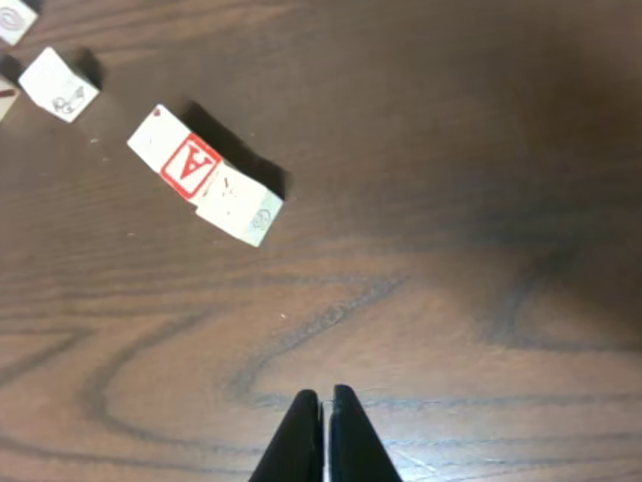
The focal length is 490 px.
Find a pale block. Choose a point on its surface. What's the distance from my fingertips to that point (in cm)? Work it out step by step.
Where the fingertips would meet: at (315, 430), depth ≈ 9.5 cm
Pale block: at (241, 205), depth ≈ 25.6 cm
Forward = object depth - fingertip depth = 25.6 - 9.5 = 16.1 cm
Right of the fingertips ≈ -3.9 cm
Down from the fingertips ≈ -5.8 cm
Total distance = sqrt(forward^2 + right^2 + down^2) = sqrt(16.1^2 + (-3.9)^2 + (-5.8)^2) = 17.6 cm
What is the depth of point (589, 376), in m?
0.226
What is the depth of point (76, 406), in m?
0.296
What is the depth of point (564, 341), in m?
0.232
